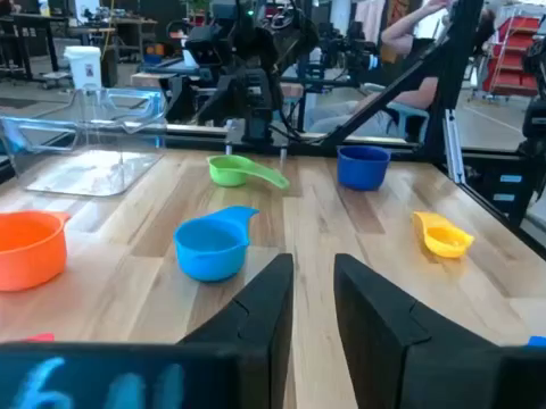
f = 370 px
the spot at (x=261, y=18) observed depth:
65.2 cm
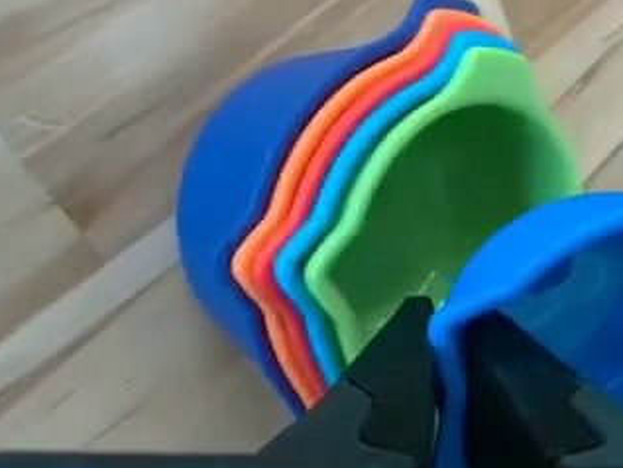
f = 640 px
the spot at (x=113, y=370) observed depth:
16.2 cm
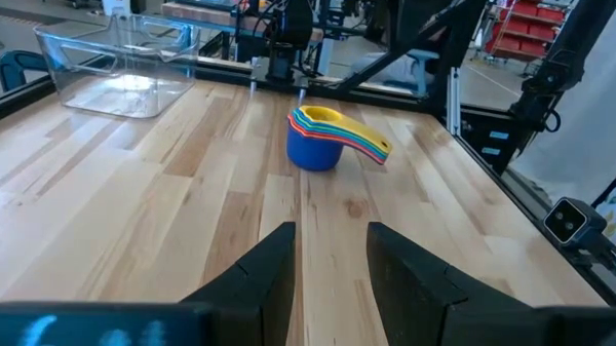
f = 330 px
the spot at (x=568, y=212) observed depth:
40.3 cm
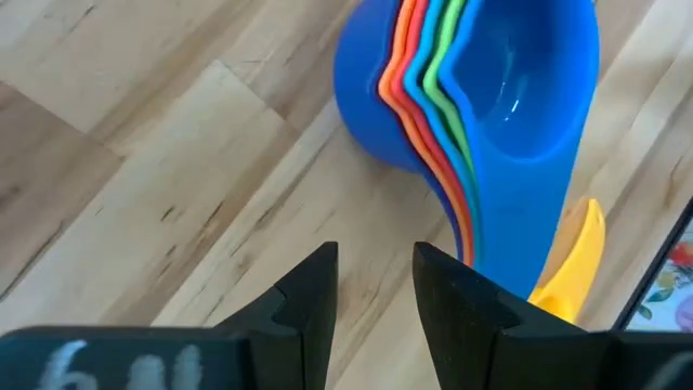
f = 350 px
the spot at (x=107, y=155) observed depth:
12.3 cm
